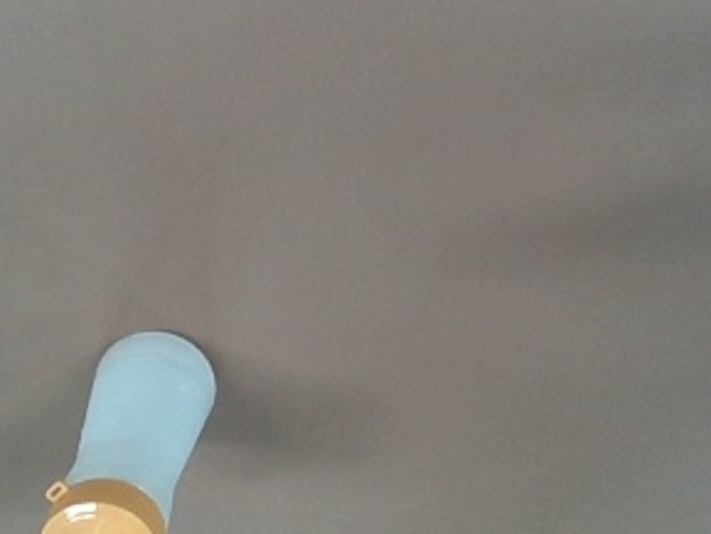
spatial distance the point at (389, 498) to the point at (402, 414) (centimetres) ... 6
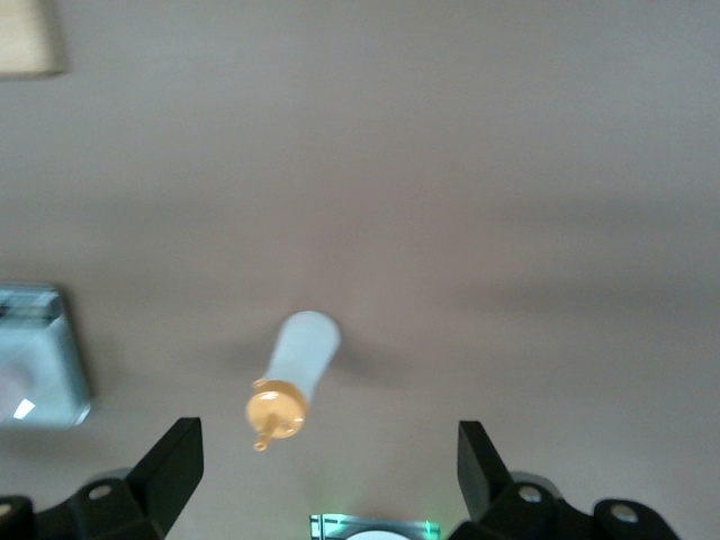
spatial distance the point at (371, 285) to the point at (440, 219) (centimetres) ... 11
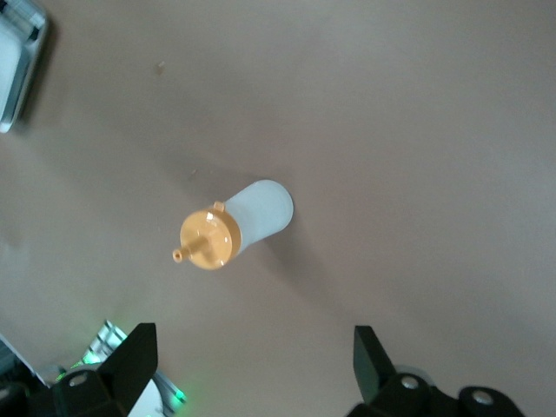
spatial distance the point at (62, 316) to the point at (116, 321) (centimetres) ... 13
